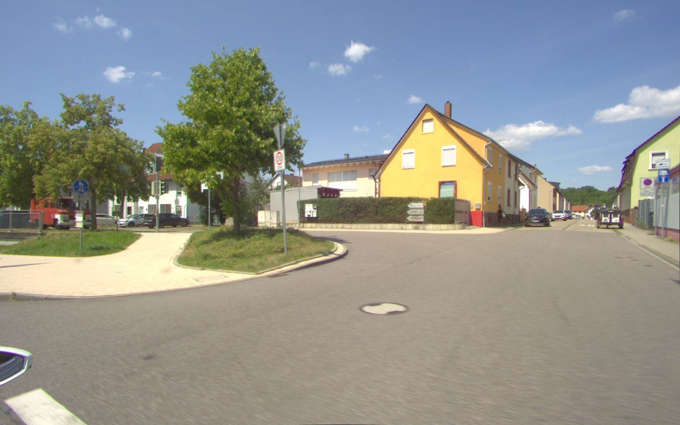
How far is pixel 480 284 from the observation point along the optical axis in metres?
6.97

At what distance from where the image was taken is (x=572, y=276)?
7802 millimetres

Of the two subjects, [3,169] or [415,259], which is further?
[3,169]

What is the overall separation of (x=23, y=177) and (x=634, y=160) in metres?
55.6

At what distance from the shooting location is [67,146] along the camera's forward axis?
75.8 ft

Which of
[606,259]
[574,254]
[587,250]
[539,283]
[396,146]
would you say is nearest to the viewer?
[539,283]

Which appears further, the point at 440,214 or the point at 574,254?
the point at 440,214

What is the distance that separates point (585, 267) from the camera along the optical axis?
8.86 m

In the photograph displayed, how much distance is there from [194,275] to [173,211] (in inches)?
1507

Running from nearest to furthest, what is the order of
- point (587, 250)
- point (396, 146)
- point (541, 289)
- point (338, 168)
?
point (541, 289) → point (587, 250) → point (396, 146) → point (338, 168)

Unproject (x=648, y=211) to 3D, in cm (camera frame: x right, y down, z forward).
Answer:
(2280, -55, 2574)

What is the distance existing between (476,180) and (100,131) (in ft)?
86.6

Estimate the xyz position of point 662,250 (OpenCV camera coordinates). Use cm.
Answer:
(1181, 110, 1274)

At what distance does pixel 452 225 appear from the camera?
75.8 feet

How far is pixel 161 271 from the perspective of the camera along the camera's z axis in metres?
9.94

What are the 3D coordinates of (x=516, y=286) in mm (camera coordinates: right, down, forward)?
(3430, 1265, 6773)

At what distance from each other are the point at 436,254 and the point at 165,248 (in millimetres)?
11225

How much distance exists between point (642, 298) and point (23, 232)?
29.0 metres

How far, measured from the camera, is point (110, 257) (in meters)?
13.1

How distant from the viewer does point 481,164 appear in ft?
86.4

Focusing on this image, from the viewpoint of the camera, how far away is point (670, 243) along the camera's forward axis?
15181 millimetres

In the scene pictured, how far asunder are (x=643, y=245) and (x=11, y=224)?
112 feet

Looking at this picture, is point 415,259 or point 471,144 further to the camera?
point 471,144
